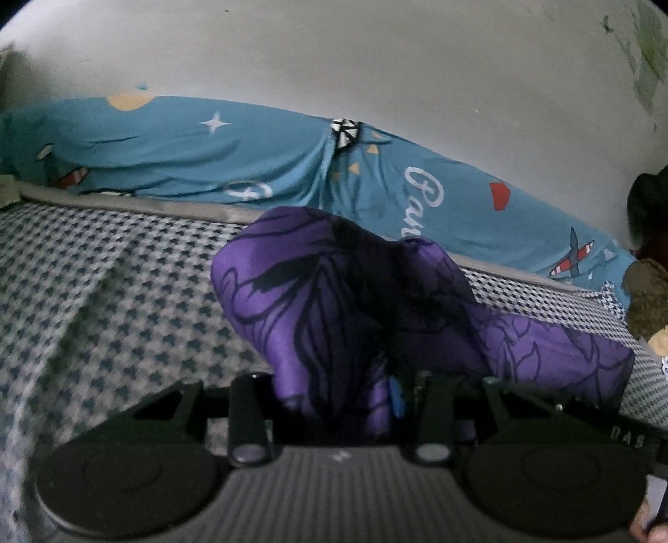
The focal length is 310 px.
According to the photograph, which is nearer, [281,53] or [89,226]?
[89,226]

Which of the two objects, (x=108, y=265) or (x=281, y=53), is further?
(x=281, y=53)

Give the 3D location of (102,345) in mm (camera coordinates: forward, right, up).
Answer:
(210, -208, -52)

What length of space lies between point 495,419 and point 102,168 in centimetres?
58.2

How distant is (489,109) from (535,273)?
1.231ft

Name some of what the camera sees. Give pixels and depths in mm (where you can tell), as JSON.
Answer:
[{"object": "dark stuffed toy", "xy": [647, 301]}, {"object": "pale wall", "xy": [376, 63], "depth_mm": 455}, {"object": "houndstooth bed cover", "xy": [105, 301], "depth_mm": 245}, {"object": "blue printed sheet", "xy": [251, 167], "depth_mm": 436}]

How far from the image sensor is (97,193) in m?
0.380

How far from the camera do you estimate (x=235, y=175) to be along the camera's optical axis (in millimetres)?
434

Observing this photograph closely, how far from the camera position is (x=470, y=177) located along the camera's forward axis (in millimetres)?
520

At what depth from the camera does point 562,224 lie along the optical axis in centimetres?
60.0

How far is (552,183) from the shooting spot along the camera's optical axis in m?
0.626

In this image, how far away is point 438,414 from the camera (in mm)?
75

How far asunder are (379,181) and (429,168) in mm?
98

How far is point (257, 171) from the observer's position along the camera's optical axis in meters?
0.439

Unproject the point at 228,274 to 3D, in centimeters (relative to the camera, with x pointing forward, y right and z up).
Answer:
(12.5, -4.7, 0.5)

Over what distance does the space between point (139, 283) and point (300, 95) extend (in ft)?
1.339

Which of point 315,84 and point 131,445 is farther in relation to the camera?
point 315,84

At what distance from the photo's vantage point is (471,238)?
21.65 inches
